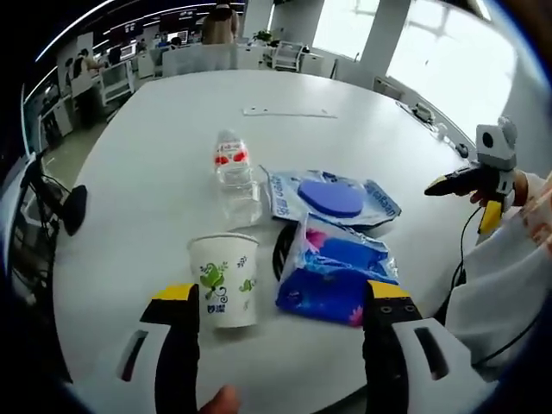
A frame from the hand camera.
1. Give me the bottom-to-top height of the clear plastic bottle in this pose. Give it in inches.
It stands 2.2 inches high.
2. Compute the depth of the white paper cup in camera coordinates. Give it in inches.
About 5.5 inches.
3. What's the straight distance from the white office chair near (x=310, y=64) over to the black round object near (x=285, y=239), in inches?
Looks like 134.3 inches.
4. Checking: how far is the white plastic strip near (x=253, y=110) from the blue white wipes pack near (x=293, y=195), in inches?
Somewhere around 12.7 inches.
